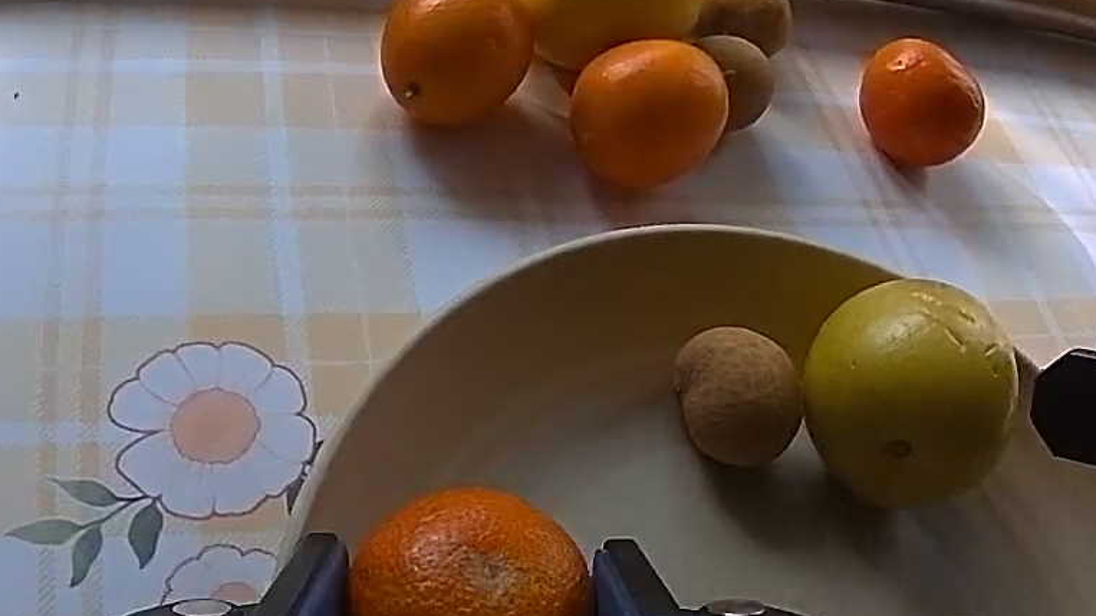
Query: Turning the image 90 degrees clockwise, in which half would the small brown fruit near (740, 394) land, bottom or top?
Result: bottom
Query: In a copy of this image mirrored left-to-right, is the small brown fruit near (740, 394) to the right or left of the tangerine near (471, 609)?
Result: left
